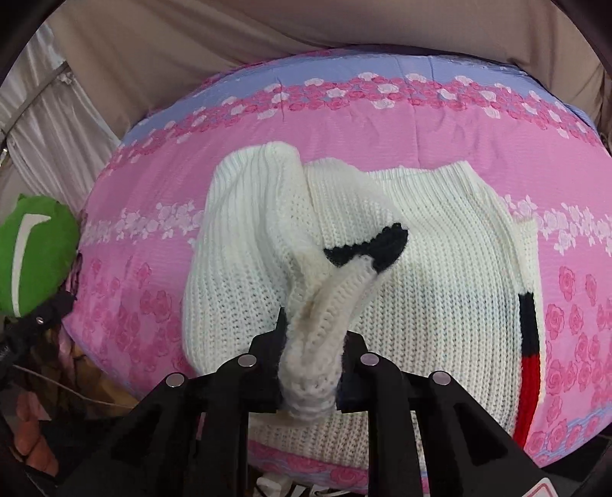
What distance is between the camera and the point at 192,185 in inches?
12.30

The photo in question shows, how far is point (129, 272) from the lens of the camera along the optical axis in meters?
0.281

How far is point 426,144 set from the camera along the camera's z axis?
238 millimetres

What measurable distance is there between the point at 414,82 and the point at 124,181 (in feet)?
2.106

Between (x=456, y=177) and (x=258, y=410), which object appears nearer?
(x=258, y=410)

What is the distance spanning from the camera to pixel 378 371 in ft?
0.239

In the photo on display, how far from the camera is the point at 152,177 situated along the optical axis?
36.2 centimetres

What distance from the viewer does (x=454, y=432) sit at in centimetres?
4.3

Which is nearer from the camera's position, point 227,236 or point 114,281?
point 227,236

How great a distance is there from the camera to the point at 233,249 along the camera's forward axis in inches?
6.27

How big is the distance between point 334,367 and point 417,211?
163 mm

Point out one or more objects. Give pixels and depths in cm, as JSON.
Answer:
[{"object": "pink rose bedspread", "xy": [383, 153], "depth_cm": 24.8}]

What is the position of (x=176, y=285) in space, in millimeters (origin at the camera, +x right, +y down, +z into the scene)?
(-155, 33, 249)

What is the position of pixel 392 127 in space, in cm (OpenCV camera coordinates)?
(11.1, -17.1, 26.3)

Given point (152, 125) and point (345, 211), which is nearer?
point (345, 211)

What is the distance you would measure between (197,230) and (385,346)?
247 mm

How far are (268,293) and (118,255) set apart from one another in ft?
1.109

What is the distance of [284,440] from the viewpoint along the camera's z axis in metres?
0.142
